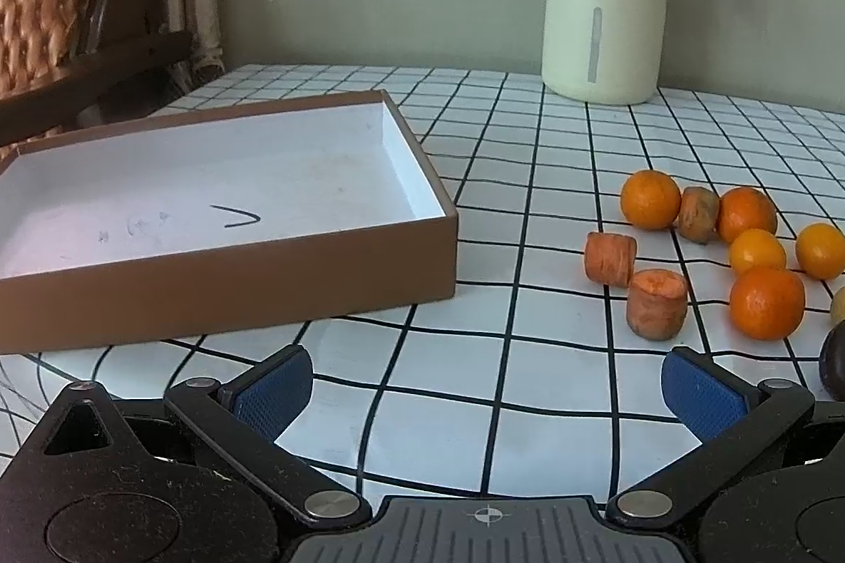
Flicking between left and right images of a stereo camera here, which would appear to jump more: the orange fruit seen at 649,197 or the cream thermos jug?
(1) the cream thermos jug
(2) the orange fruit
(2) the orange fruit
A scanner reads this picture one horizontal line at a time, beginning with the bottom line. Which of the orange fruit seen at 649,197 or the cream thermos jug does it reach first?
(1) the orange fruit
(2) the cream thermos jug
(1) the orange fruit
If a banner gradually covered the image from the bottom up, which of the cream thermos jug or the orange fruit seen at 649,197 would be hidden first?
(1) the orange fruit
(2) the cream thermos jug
(1) the orange fruit
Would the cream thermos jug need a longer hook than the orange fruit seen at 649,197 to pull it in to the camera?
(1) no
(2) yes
(2) yes
